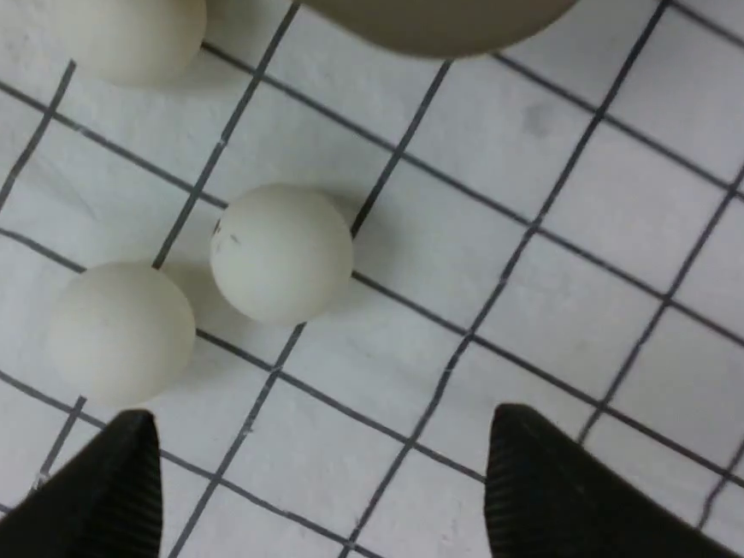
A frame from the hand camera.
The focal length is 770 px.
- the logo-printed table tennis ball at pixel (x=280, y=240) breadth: 3.9 centimetres
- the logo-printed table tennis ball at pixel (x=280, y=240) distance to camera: 20.0 centimetres
